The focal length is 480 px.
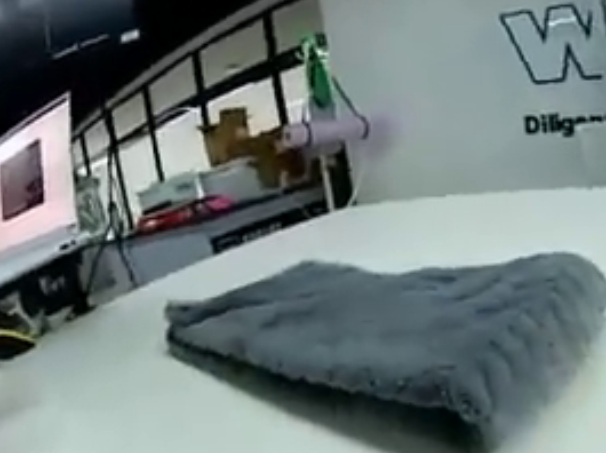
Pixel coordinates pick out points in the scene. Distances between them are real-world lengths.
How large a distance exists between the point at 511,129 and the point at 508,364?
2667 millimetres

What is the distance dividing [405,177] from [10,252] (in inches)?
97.04

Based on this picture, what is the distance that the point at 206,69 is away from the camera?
15.823 ft

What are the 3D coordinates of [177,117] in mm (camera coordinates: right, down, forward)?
(-1460, -1263, 5310)

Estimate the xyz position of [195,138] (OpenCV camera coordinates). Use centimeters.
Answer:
(-120.1, -98.8, 519.1)

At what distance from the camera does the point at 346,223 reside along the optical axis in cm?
109.2

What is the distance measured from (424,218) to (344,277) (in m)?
0.515

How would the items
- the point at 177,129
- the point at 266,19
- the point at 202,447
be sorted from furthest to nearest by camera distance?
the point at 177,129, the point at 266,19, the point at 202,447

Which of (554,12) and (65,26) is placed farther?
(554,12)

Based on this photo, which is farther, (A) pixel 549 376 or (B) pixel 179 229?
(B) pixel 179 229

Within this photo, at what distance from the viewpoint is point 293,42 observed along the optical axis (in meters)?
4.074

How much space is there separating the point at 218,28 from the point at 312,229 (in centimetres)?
403.3

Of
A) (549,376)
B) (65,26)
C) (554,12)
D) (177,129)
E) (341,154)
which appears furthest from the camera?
(177,129)

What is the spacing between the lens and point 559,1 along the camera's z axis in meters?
2.226

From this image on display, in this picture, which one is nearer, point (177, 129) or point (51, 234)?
point (51, 234)

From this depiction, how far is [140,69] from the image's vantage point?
17.129 feet

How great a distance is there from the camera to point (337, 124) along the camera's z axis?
2594 millimetres

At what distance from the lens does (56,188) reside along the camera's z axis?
2.518 ft

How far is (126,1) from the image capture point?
2.364ft

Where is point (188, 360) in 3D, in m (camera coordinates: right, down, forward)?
(-0.112, 0.122, 0.439)

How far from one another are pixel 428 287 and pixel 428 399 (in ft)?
0.505

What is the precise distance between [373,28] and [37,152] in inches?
98.72

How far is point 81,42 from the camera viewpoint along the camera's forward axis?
28.61 inches
